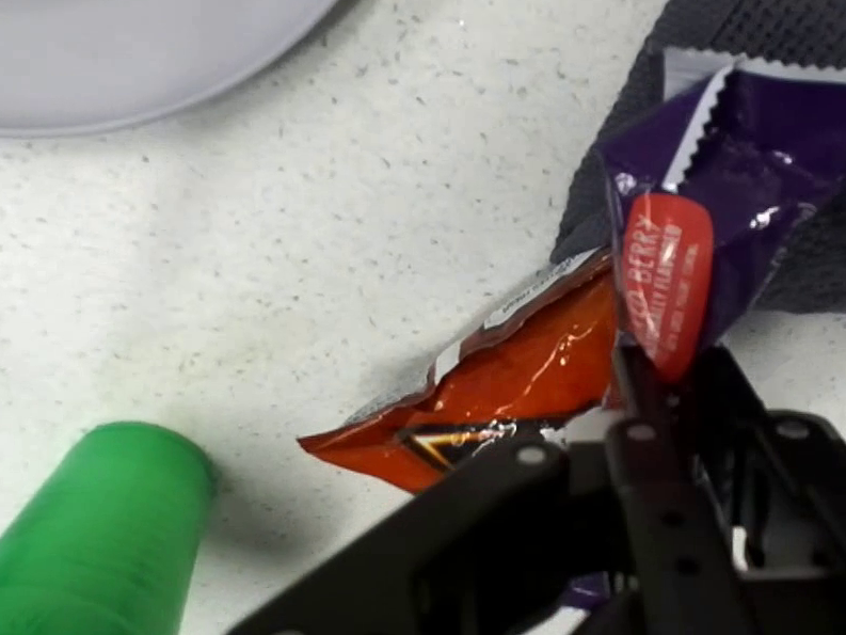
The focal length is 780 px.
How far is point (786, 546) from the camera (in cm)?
11.1
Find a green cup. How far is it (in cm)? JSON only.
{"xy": [52, 634], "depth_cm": 23.1}
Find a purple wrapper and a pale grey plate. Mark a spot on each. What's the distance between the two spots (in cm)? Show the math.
Purple wrapper: at (745, 148), depth ≈ 14.0 cm
Pale grey plate: at (19, 36), depth ≈ 22.0 cm
Difference in the image plane ≈ 18.9 cm
Depth difference = 22.0 - 14.0 = 8.0 cm
Total distance = √(difference in the image plane² + depth difference²) = √(18.9² + 8.0²) = 20.5 cm
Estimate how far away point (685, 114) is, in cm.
13.9
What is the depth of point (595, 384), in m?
0.24
